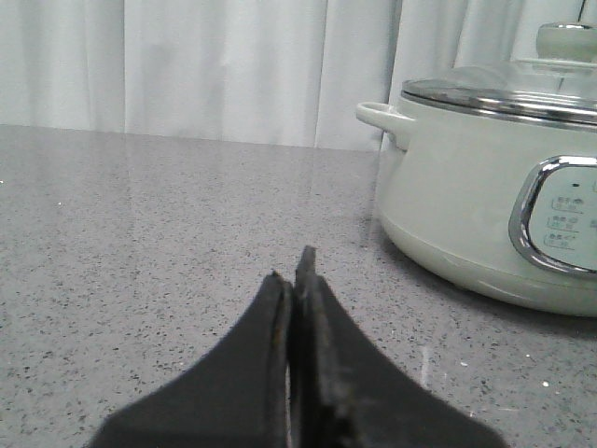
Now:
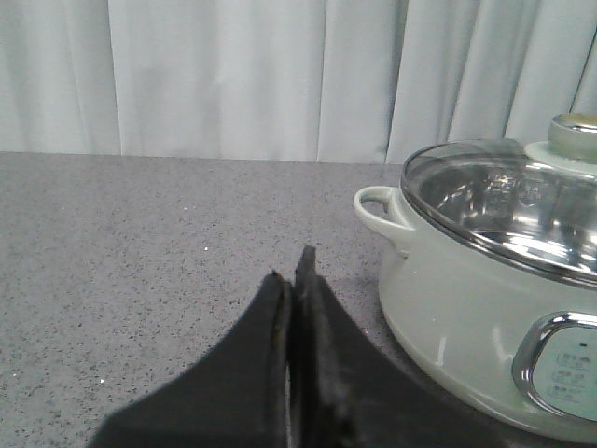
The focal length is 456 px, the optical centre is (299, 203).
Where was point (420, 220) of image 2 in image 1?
[422, 108]
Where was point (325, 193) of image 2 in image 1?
[322, 165]
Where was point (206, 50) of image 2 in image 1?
[214, 32]
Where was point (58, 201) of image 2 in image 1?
[62, 156]
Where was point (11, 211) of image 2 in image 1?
[16, 160]
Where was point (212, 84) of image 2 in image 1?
[217, 65]
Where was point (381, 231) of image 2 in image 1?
[384, 122]
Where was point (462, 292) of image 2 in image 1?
[460, 160]
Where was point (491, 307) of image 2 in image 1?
[488, 167]
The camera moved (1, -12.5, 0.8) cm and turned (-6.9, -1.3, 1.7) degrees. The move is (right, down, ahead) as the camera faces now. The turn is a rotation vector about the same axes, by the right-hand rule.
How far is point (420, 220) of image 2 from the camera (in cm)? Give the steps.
Same point in image 1: (422, 108)
Lens distortion: small
Corrected for the turn = (422, 108) rotated by (6.9, 1.3, -1.7) degrees = (434, 44)
Shift in y = 44 − 220 = -176 px
Pixels from centre = 44 − 203 = -159 px
Depth = (focal length × move down − pixels from centre × move ahead) ÷ shift = (456 × (-12.5) − (-159) × 0.8) ÷ (-176) = (-5700 − (-127.2)) ÷ (-176) = -5572.8 ÷ (-176) = 31.7 cm
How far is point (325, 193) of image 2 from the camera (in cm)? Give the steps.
Same point in image 1: (322, 165)
Lens distortion: small
Corrected for the turn = (322, 165) rotated by (6.9, 1.3, -1.7) degrees = (331, 108)
Shift in y = 108 − 193 = -85 px
Pixels from centre = 108 − 203 = -95 px
Depth = (focal length × move down − pixels from centre × move ahead) ÷ shift = (456 × (-12.5) − (-95) × 0.8) ÷ (-85) = (-5700 − (-76)) ÷ (-85) = -5624 ÷ (-85) = 66.2 cm
